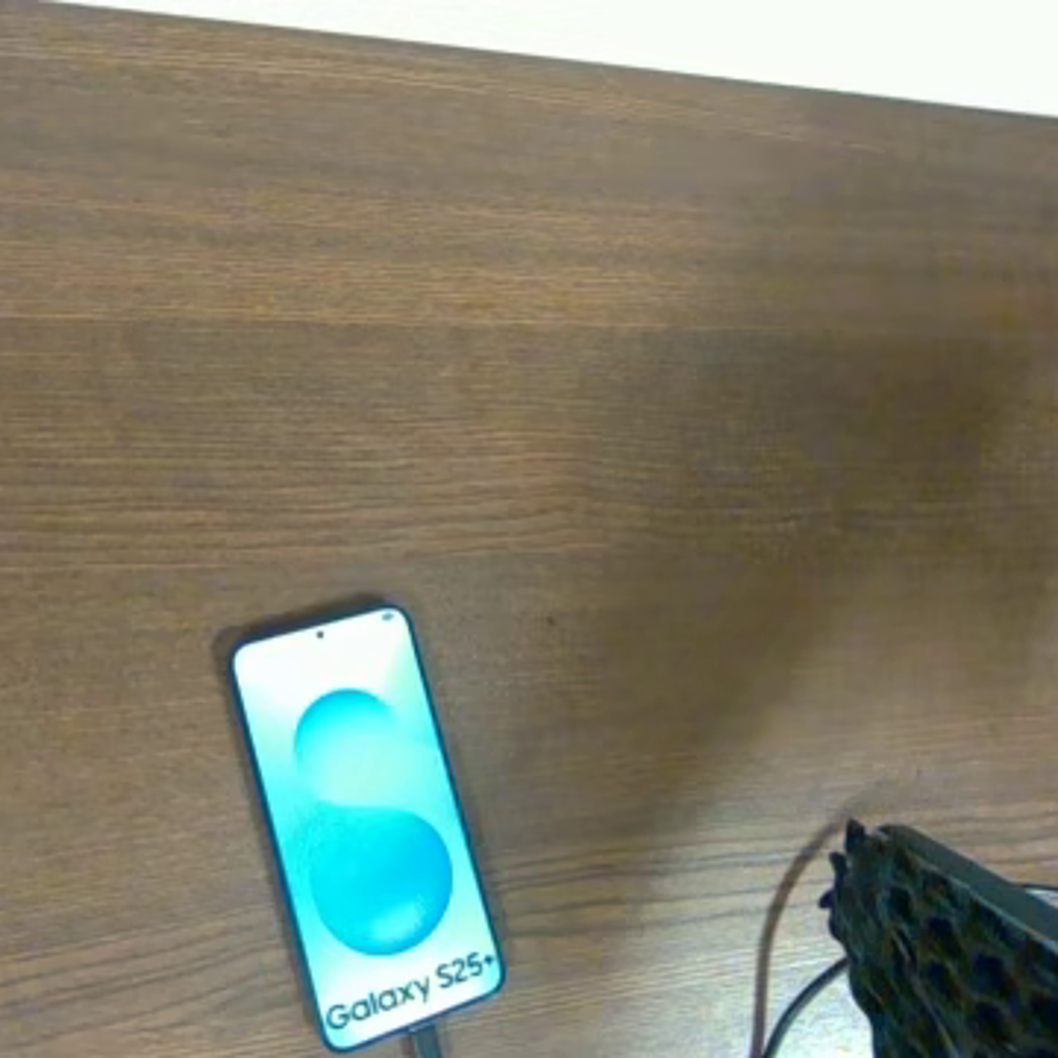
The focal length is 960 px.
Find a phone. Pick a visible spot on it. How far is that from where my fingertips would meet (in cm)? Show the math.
Where the fingertips would meet: at (406, 868), depth ≈ 9.5 cm
Phone: at (398, 944), depth ≈ 36.6 cm
Forward = object depth − fingertip depth = 36.6 − 9.5 = 27.1 cm
Right of the fingertips ≈ -0.6 cm
Down from the fingertips ≈ 12.5 cm
Total distance = √(forward² + right² + down²) = √(27.1² + (-0.6)² + 12.5²) = 29.8 cm
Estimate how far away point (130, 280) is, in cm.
40.0
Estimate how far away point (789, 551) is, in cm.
46.2
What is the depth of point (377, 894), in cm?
36.7
